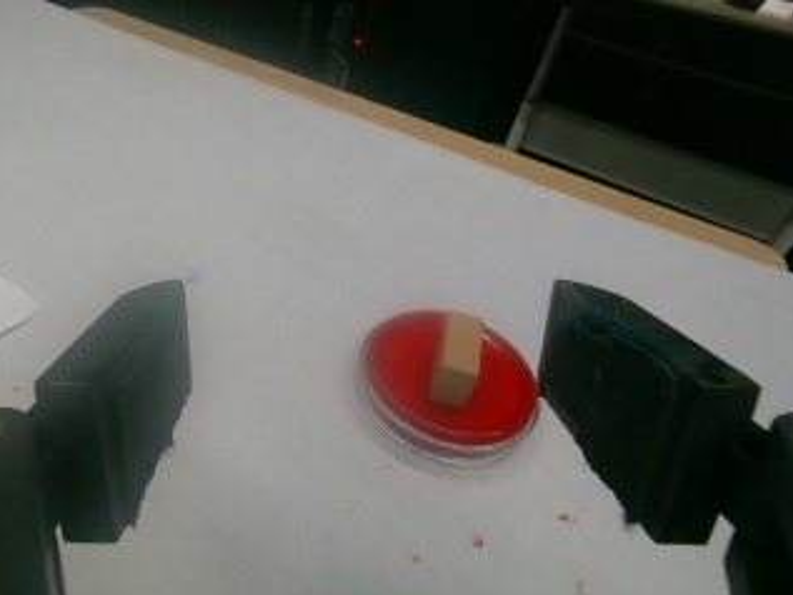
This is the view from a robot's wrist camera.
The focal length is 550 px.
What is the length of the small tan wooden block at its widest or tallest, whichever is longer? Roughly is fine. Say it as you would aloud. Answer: Four centimetres
